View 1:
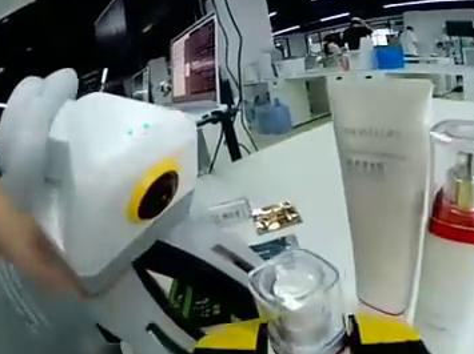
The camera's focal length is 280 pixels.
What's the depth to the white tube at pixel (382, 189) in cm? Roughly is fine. 13 cm.
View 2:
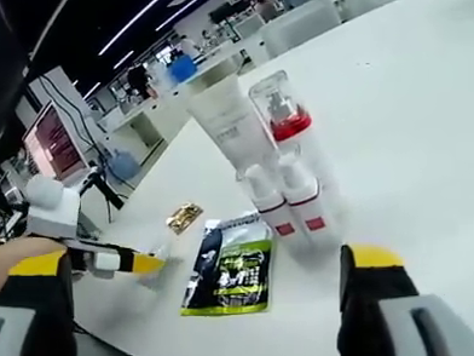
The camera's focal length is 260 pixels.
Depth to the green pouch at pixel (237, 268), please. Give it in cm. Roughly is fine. 29 cm.
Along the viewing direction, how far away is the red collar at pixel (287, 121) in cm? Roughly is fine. 21 cm.
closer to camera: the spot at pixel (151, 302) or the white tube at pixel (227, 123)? The white tube at pixel (227, 123).
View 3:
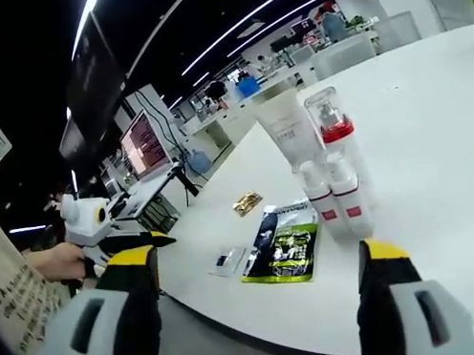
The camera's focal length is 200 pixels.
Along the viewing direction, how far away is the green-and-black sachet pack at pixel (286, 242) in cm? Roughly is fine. 28 cm.
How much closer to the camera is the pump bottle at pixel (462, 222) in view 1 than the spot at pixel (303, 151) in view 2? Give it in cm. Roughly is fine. 13 cm.
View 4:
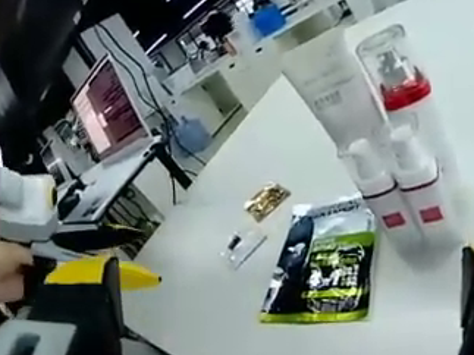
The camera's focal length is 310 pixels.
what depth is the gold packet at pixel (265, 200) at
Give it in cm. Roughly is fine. 47 cm.
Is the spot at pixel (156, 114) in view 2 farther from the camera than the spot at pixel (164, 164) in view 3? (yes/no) Yes.
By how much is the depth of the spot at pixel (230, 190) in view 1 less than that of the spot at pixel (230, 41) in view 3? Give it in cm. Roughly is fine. 393 cm.
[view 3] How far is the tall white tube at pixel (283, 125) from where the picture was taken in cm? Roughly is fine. 22 cm.
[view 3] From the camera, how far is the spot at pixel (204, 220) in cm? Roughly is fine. 54 cm.
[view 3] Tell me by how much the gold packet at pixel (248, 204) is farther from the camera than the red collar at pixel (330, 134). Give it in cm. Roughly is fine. 26 cm.
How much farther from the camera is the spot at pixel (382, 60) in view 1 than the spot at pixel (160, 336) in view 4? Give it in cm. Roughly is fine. 202 cm.
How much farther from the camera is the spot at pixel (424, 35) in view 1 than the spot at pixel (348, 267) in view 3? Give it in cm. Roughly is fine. 369 cm.
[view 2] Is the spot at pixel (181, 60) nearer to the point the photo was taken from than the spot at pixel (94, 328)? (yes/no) No.
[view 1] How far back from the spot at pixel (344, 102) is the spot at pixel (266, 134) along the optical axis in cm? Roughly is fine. 340 cm.
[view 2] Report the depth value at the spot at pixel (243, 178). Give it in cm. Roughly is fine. 21 cm.
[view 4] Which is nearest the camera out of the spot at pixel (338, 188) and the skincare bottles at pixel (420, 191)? The skincare bottles at pixel (420, 191).
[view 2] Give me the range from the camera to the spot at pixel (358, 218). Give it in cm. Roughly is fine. 25 cm.
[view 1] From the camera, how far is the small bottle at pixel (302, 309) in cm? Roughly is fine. 8 cm.
